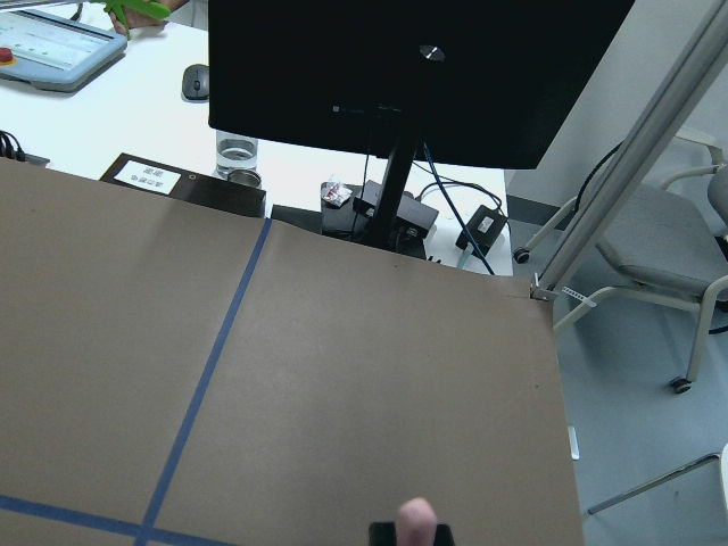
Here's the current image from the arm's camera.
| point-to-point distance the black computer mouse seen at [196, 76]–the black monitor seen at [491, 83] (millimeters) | 657 |
